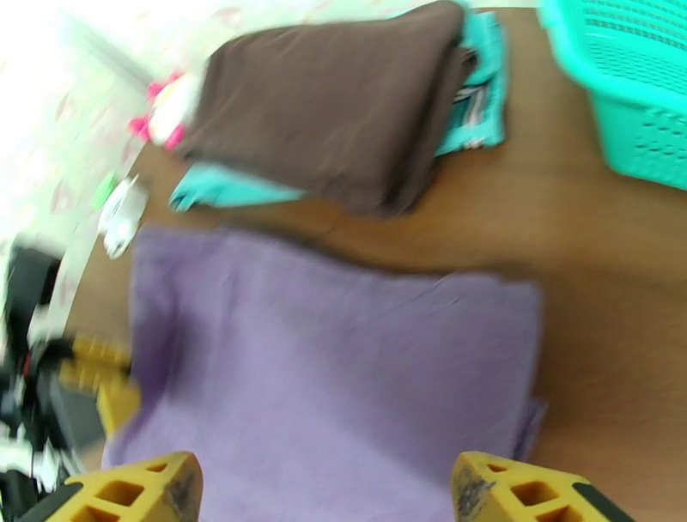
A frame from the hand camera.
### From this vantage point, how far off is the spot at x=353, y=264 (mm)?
263 millimeters

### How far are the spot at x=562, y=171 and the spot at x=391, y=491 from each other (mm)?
238 millimeters

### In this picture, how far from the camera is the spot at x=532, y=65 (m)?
0.247 meters

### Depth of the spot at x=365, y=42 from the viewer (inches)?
9.4 inches

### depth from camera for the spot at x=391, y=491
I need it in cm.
18.4 centimeters

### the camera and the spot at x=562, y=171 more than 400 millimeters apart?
no

